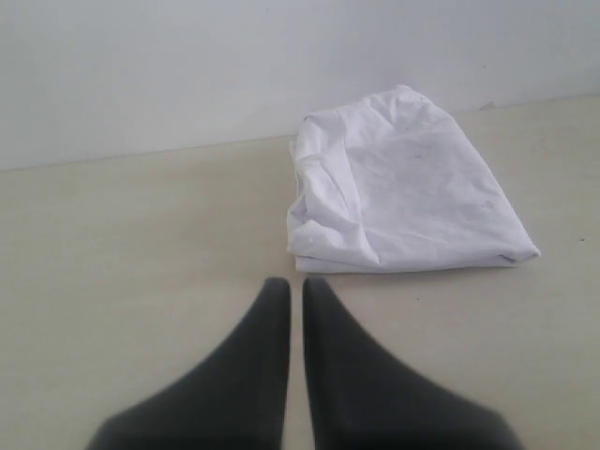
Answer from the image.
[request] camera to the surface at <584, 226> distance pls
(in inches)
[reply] 17.1
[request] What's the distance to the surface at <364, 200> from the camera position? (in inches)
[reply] 18.1
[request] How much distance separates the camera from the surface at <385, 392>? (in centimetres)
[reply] 6.3
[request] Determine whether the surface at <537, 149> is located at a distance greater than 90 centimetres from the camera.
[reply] no
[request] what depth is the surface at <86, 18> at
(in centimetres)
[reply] 55.5
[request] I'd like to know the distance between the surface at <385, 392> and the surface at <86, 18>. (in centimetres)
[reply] 61.0
